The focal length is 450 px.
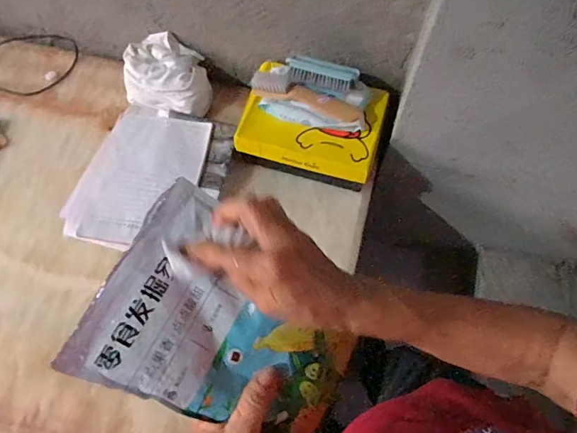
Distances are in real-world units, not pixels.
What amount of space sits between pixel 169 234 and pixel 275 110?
1.631ft

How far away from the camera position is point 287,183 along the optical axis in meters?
0.87

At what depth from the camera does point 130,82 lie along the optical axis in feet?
3.04

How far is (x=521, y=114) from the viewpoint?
0.68 m

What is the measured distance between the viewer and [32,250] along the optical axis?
84.5 centimetres

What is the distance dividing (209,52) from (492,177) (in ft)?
2.11

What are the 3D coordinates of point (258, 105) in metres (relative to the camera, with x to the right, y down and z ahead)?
(-0.053, -0.202, 0.828)

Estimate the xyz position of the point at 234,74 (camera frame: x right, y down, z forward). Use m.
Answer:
(-0.113, -0.302, 0.971)

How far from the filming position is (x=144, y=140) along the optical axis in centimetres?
88.8

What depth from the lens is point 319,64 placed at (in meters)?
0.81

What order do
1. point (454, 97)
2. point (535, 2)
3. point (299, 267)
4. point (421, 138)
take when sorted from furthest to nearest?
point (421, 138)
point (454, 97)
point (535, 2)
point (299, 267)

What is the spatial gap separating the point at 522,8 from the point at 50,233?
2.719ft

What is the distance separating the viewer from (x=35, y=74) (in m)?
1.02

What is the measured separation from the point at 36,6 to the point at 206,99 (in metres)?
0.38

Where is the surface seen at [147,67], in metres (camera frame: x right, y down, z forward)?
(-0.274, -0.290, 0.907)

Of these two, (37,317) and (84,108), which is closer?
(37,317)

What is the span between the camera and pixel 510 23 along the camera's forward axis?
539 millimetres

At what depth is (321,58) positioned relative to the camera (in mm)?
815

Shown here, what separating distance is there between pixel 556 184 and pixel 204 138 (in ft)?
2.25

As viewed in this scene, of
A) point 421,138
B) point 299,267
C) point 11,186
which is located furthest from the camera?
point 11,186

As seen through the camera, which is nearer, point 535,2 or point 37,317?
point 535,2

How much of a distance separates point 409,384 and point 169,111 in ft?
2.21
